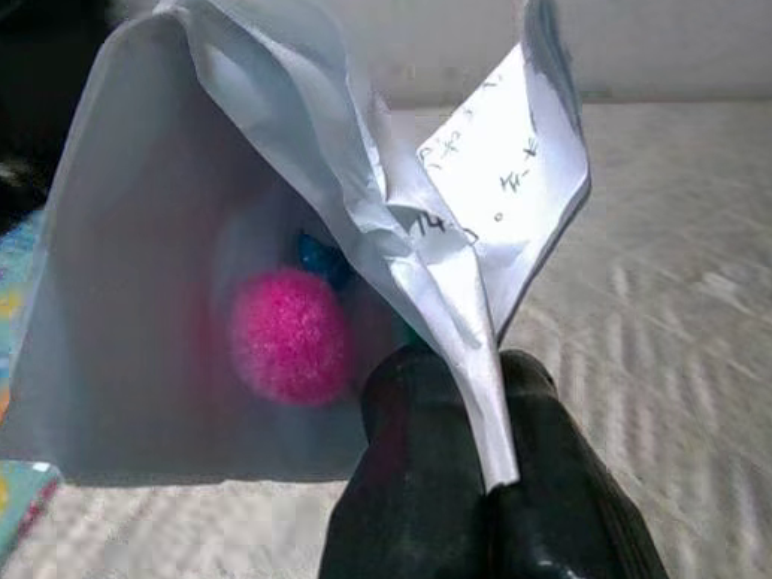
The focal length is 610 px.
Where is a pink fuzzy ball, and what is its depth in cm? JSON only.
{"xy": [288, 335], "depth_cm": 9.7}
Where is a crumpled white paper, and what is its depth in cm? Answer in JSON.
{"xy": [384, 218], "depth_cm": 8.5}
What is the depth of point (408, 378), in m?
0.083
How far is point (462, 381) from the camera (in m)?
0.072
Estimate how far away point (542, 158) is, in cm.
11.1
